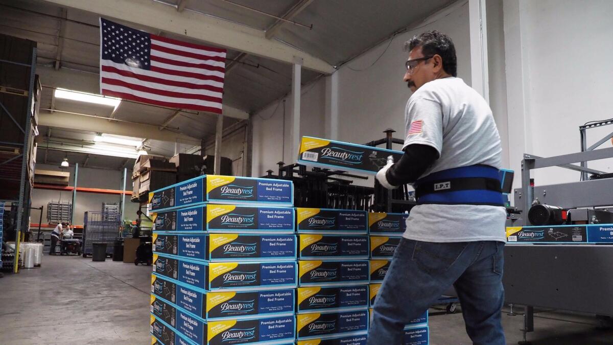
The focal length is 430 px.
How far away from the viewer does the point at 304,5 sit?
8641 mm

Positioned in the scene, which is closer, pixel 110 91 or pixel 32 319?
pixel 32 319

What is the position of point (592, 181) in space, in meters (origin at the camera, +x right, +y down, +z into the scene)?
(2.29, 0.07, 3.47)

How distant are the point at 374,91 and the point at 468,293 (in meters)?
7.99

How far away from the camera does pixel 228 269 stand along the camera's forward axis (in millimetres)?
2129

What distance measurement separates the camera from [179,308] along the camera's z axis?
2.43m

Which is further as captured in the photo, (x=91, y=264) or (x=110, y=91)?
(x=91, y=264)

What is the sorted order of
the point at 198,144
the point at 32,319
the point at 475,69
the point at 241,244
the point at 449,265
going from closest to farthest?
the point at 449,265, the point at 241,244, the point at 32,319, the point at 475,69, the point at 198,144

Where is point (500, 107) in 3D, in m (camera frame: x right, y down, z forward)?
(3.07, -1.03, 6.87)

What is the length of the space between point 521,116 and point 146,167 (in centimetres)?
1127

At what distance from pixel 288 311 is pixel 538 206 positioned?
7.23 feet

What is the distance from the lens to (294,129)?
405 inches

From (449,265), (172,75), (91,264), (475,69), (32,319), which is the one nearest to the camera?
(449,265)

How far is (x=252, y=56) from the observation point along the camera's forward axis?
1130 cm

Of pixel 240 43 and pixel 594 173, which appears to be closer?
pixel 594 173

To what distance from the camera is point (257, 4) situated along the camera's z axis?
29.7 feet

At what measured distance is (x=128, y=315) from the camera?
4684 millimetres

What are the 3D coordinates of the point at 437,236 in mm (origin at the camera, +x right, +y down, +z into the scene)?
(474, 232, 1575)

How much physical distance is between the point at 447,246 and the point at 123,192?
80.1 ft

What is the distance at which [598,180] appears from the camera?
3.45 m

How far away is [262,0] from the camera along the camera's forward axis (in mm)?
8891

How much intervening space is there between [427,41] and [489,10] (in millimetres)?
6282

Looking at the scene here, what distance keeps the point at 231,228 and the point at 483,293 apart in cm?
118
